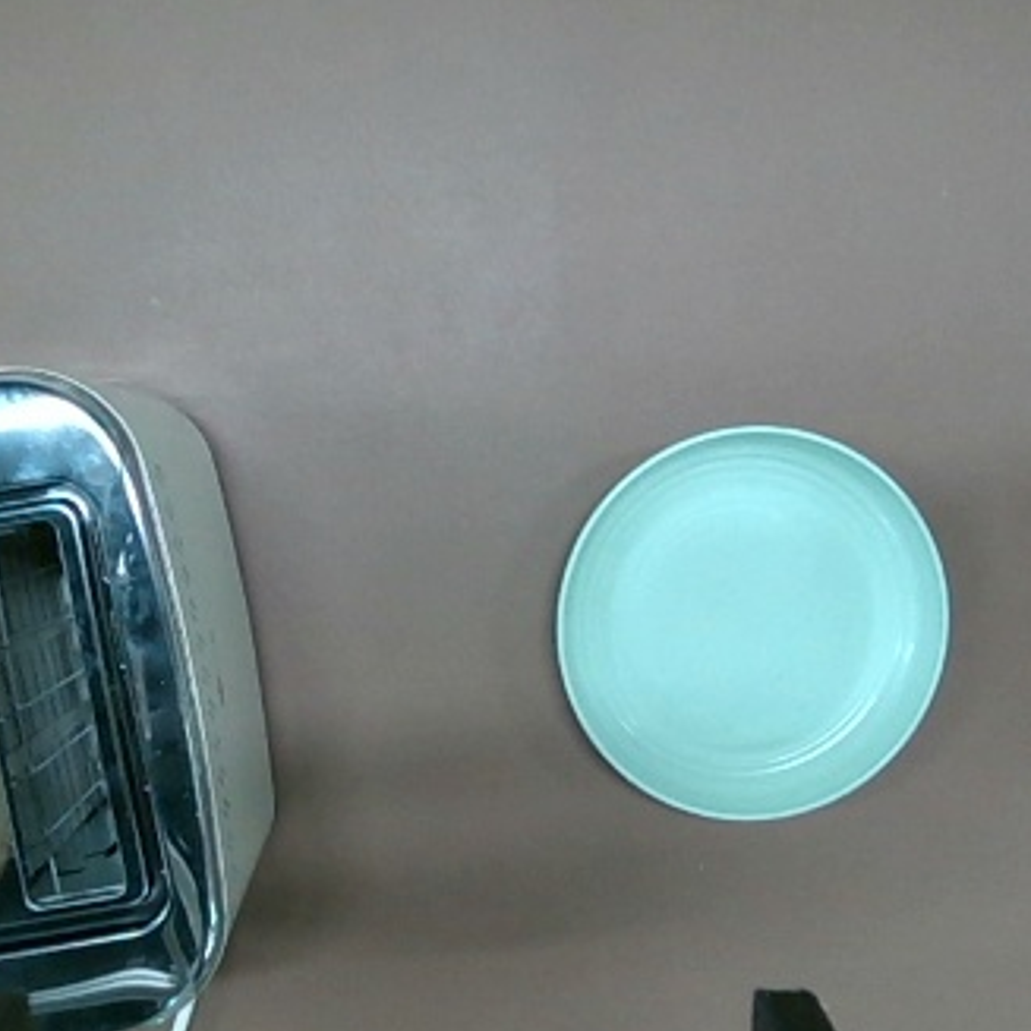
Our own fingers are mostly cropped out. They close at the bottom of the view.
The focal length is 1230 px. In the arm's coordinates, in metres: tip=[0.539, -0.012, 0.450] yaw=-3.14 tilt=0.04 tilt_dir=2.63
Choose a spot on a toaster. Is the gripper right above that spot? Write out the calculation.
Toaster: pixel (26, 509)
Going straight down, the gripper lands at: (420, 580)
Offset right in the picture ≈ -0.136 m
Offset up in the picture ≈ 0.052 m
Picture right, in the arm's axes = (cos(yaw), sin(yaw)) = (cos(-3.14), sin(-3.14)) = (-1.000, -0.002)
Picture up, in the arm's axes = (-sin(yaw), cos(yaw)) = (0.002, -1.000)
Move = offset right × picture right + offset up × picture up = -0.136 × (-1.000, -0.002) + 0.052 × (0.002, -1.000) = (0.136, -0.052) m
Target = tip + move = (0.539, -0.012) + (0.136, -0.052) = (0.675, -0.064) m
Distance to move = √(0.136² + (-0.052)²) = 0.146 m
Lined up (within 0.02 m)? 0.146 ≥ 0.02, so no
